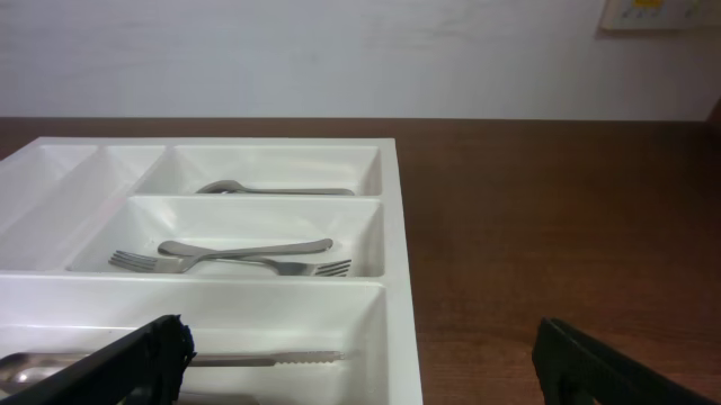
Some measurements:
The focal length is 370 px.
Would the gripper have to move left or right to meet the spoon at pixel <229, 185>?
Left.

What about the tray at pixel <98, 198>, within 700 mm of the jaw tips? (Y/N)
Y.

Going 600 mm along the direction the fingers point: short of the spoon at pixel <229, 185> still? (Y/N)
N.

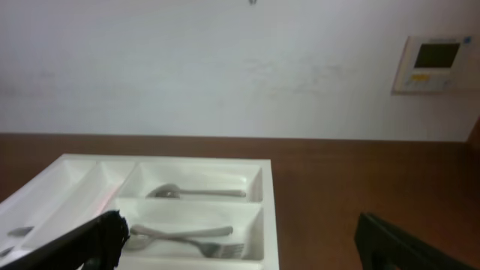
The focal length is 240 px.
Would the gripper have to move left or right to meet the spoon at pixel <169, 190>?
Left.

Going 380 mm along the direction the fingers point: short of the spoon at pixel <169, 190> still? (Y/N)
N.

